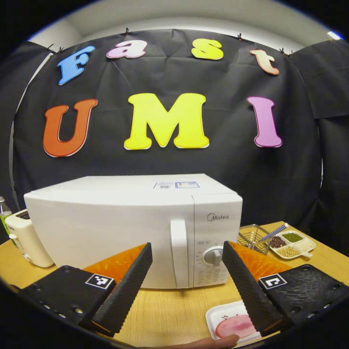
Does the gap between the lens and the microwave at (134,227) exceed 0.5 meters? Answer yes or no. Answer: No.
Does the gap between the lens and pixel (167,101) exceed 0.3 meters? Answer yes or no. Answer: Yes.
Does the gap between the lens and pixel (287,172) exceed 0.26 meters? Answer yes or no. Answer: Yes.
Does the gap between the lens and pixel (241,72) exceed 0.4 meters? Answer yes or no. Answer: Yes.
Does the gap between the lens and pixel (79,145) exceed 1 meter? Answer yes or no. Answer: No.
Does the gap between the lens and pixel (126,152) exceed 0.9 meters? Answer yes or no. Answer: No.
